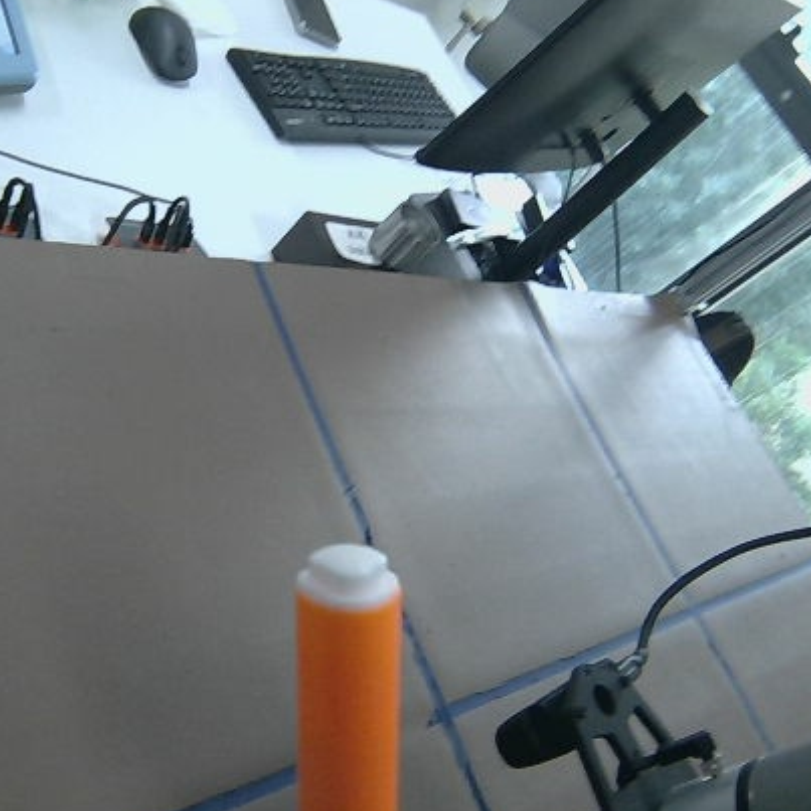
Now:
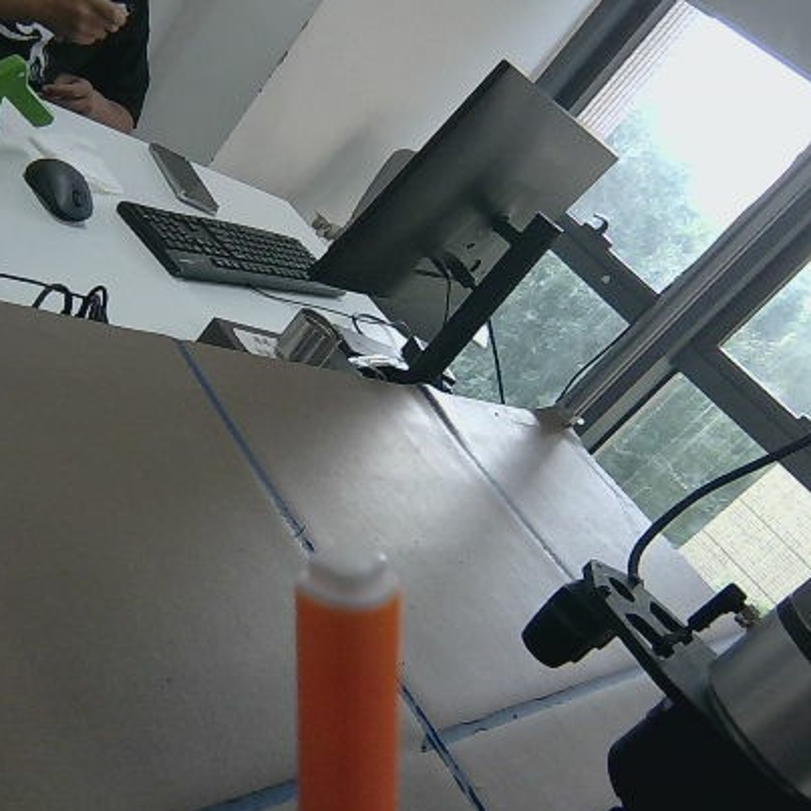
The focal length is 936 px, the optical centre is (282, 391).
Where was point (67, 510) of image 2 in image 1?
[112, 491]
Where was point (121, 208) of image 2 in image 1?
[231, 55]
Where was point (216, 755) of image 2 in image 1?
[222, 746]
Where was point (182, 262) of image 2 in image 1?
[288, 124]
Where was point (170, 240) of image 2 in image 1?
[278, 96]
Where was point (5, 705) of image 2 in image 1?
[30, 710]
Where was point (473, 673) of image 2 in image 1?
[502, 634]
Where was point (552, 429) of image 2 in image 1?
[665, 320]
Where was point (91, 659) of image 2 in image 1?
[116, 654]
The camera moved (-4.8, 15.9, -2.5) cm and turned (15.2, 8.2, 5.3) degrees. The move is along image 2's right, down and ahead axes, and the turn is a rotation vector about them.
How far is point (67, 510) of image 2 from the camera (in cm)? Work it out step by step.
Match in image 1: (112, 491)
Lens distortion: small
Corrected for the turn = (112, 491) rotated by (-15.2, -8.2, -5.3) degrees = (-26, 790)
Disparity in y = 790 - 510 = 280 px
Pixels from centre = 790 - 391 = 399 px
Depth = (focal length * move down - pixels from centre * move ahead) / disparity = (936 * 15.9 - 399 * (-2.5)) / 280 = (14882.4 - (-997.5)) / 280 = 15879.9 / 280 = 56.7 cm
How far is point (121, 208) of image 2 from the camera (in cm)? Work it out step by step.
Match in image 1: (231, 55)
Lens distortion: small
Corrected for the turn = (231, 55) rotated by (-15.2, -8.2, -5.3) degrees = (82, 325)
Disparity in y = 325 - 208 = 117 px
Pixels from centre = 325 - 391 = -66 px
Depth = (focal length * move down - pixels from centre * move ahead) / disparity = (936 * 15.9 - (-66) * (-2.5)) / 117 = (14882.4 - 165) / 117 = 14717.4 / 117 = 125.8 cm
